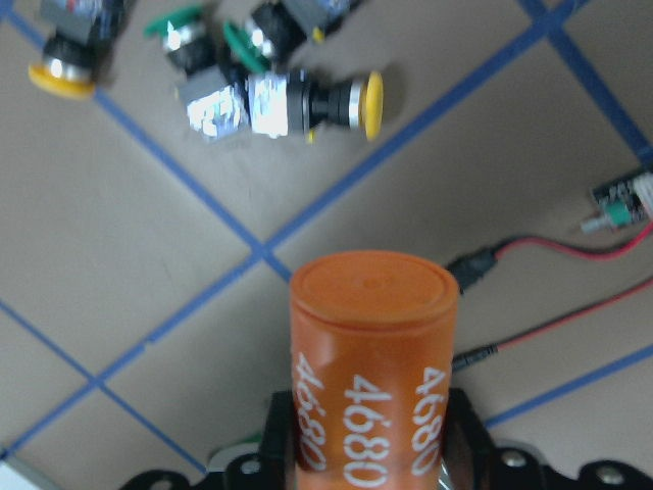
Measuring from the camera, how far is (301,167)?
34.8cm

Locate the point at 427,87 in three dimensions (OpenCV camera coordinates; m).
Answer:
(0.062, -0.102, 0.302)

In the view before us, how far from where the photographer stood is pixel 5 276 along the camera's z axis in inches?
18.64

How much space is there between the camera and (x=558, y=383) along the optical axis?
1.257 ft

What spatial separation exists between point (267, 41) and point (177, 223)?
0.175m

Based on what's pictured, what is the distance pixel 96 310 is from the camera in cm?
46.9

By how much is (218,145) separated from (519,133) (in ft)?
0.693

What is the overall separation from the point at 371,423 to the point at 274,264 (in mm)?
278

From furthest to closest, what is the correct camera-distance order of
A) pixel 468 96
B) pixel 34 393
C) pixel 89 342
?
pixel 34 393
pixel 89 342
pixel 468 96

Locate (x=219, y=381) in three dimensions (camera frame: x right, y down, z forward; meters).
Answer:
(-0.109, 0.134, 0.471)

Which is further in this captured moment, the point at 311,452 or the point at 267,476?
the point at 311,452

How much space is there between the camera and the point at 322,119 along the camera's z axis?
309 mm

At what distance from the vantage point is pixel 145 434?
527mm

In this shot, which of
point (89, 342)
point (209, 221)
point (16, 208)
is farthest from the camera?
point (89, 342)

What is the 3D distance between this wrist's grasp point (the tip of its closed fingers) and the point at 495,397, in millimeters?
286

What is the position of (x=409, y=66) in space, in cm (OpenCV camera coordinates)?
(5.1, -11.4, 29.9)

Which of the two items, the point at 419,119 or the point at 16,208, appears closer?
the point at 419,119

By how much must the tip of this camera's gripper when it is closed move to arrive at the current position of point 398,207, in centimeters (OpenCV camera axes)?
(3.8, -8.6, 18.5)

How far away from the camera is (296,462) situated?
14.5 cm

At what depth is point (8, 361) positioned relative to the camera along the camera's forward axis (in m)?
0.533

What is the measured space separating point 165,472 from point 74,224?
14.73 inches

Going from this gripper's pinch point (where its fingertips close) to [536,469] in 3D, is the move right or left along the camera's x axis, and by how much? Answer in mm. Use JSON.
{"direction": "right", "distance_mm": 34}

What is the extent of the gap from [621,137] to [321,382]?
0.264 metres

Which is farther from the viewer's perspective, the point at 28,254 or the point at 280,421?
the point at 28,254

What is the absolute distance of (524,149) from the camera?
306 mm

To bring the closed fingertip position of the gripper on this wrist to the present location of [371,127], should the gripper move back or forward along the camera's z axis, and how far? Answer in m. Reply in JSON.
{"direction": "forward", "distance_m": 0.144}

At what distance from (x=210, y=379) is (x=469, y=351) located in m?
0.253
